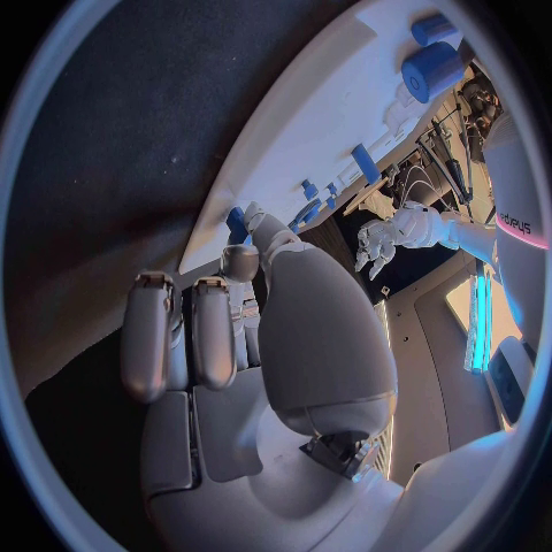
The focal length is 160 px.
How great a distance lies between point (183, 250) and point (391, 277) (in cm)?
335.6

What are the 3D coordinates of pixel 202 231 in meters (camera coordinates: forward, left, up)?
(0.125, 0.059, 0.031)

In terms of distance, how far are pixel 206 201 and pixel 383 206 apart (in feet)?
6.459

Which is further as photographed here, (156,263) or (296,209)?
(296,209)

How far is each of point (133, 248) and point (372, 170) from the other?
0.710 feet

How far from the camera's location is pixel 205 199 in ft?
0.328

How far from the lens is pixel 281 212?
0.689 ft

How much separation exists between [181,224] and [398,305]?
3.178 metres

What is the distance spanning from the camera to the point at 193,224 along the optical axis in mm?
114

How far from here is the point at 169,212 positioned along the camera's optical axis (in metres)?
0.083

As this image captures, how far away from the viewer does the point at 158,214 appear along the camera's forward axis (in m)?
0.076

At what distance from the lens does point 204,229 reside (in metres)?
0.123

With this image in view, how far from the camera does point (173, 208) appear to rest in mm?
83

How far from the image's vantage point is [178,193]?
77mm

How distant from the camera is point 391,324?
6.503 feet

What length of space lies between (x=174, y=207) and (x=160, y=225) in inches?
0.58

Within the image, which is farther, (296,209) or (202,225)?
(296,209)

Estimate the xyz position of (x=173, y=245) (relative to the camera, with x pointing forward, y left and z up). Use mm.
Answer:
(114, 83, 20)

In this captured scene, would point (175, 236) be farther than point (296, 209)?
No

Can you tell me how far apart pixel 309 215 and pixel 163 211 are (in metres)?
0.253

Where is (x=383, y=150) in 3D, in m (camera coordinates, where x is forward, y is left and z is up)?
(0.222, -0.223, 0.201)
